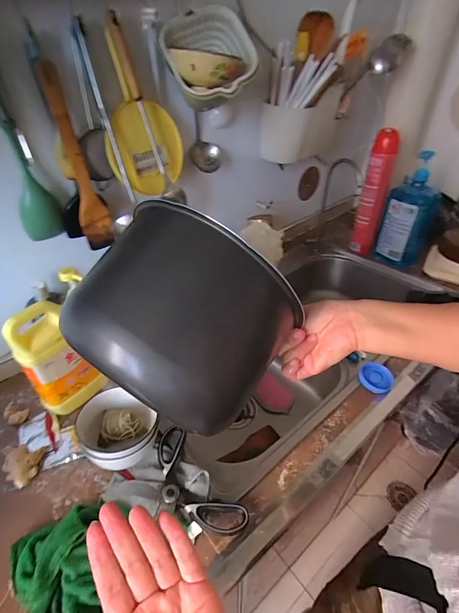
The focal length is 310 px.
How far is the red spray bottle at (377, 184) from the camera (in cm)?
87.0
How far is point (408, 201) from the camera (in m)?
0.803
